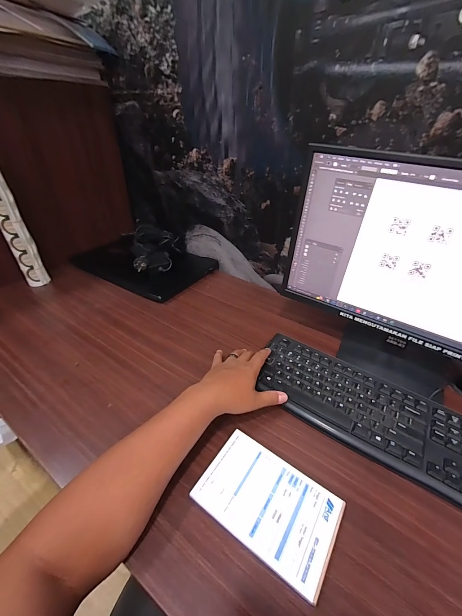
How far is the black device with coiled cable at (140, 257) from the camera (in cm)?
80.0
